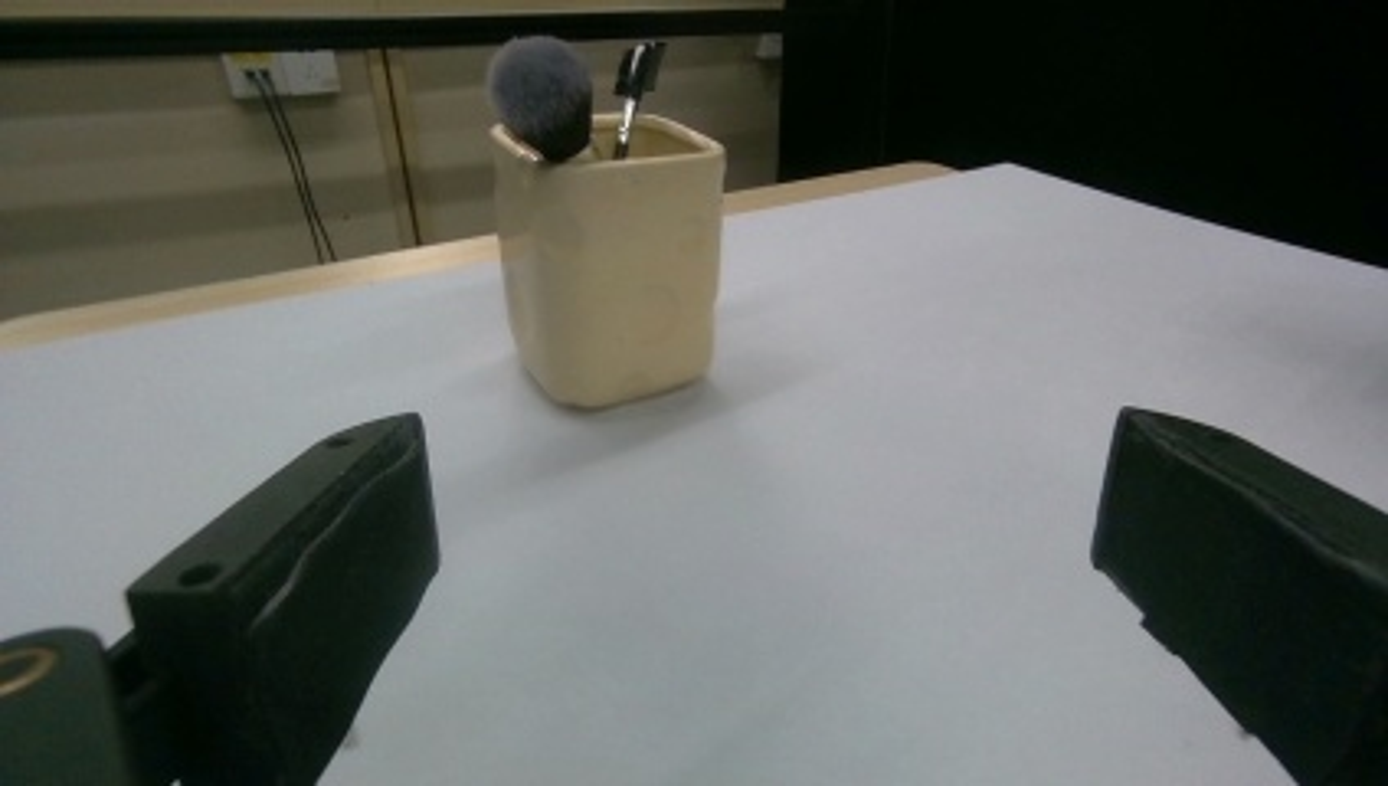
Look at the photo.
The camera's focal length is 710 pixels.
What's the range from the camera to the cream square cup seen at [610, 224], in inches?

10.5 in

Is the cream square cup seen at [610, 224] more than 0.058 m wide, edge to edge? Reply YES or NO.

YES

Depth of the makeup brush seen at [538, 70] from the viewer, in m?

0.222 m

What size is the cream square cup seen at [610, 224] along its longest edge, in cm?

13.1 cm

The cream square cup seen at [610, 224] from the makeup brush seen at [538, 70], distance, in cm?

6.1 cm

